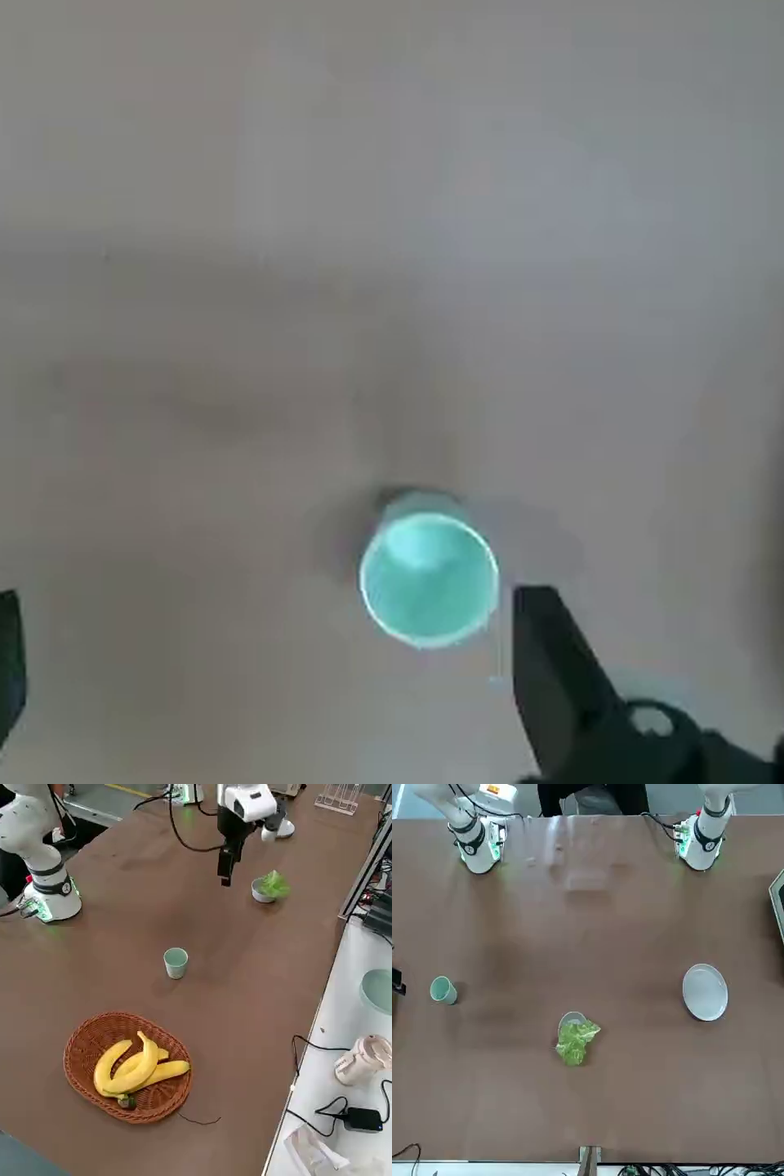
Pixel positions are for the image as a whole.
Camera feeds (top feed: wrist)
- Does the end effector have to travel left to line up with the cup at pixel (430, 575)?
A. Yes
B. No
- B.
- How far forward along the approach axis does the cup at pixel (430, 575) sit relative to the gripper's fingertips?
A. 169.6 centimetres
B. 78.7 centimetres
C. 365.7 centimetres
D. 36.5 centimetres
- D.
